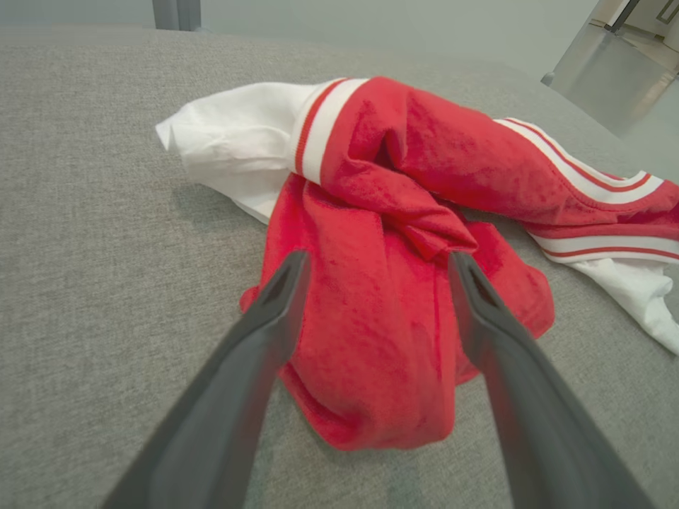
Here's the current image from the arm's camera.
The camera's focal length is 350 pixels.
<question>Estimate, in the real 3D scene, the distance from the spot at pixel (90, 325) to the garment seen at (411, 162). Tell me briefly.</question>
<answer>About 14.3 cm apart.</answer>
<question>How far away from the viewer does the spot at pixel (387, 487) sit? Tell me briefly.</question>
<answer>Close to 13.2 cm.</answer>
<question>closer one? the garment seen at (411, 162) / the spot at pixel (641, 239)
Answer in a sentence.</question>
<answer>The garment seen at (411, 162) is in front.</answer>
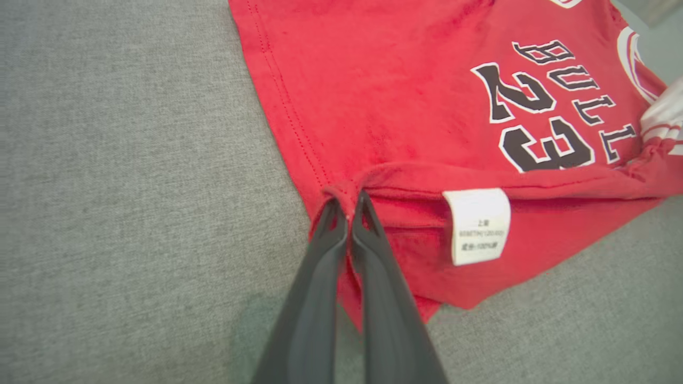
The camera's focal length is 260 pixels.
<question>Estimate, in the real 3D scene, the distance from the spot at pixel (541, 276) to the garment seen at (405, 106). Tell me briefly.</question>
<answer>About 12.8 cm apart.</answer>
<question>How far away from the viewer does the garment seen at (405, 106) sit? Tell me briefly.</question>
<answer>Close to 17.1 cm.</answer>
<question>closer one? the spot at pixel (128, 28) / the spot at pixel (445, 310)
Answer in a sentence.</question>
<answer>The spot at pixel (445, 310) is in front.</answer>
